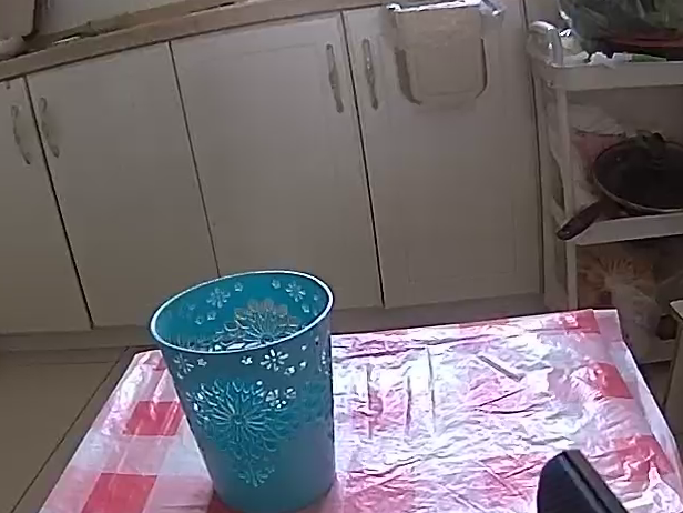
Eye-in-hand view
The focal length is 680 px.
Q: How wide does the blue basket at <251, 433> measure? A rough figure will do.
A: 11 cm
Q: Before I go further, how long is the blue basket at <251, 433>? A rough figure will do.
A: 19 cm
